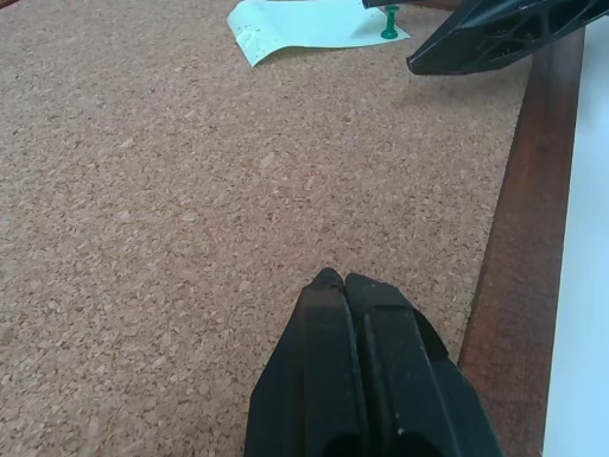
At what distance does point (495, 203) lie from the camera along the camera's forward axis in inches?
5.23

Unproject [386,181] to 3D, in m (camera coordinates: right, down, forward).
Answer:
(0.024, -0.014, 0.140)

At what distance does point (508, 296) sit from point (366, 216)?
0.042 metres

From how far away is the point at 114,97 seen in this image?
178 mm

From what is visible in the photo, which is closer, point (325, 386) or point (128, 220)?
point (325, 386)

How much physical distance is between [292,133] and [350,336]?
10.0cm

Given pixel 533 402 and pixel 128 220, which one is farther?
pixel 128 220

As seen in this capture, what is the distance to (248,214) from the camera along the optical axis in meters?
0.131

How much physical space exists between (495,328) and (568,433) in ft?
0.082

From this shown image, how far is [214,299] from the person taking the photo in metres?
0.111

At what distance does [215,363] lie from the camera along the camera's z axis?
0.328ft

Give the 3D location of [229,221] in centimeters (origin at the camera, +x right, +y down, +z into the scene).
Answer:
(-2.1, -0.2, 13.0)

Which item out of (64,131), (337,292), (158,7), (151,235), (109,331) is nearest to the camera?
(337,292)

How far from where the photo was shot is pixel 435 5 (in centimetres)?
23.0

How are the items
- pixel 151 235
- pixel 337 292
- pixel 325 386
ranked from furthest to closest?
pixel 151 235
pixel 337 292
pixel 325 386

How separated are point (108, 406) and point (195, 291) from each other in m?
0.032

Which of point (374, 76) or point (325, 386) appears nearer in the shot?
point (325, 386)

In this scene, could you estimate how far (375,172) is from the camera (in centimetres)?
14.3

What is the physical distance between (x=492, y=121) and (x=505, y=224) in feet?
0.168

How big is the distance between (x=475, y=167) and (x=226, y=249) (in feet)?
0.261

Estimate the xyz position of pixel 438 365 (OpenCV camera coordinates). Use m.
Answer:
(0.021, 0.021, 0.071)

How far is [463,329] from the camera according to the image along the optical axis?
0.105m

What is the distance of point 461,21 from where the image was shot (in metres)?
0.151
